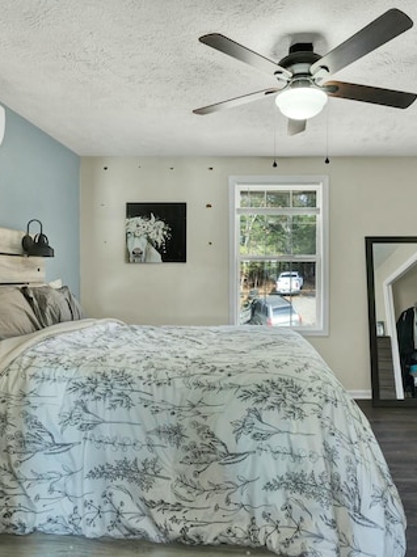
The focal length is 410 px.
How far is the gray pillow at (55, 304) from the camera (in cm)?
268.5
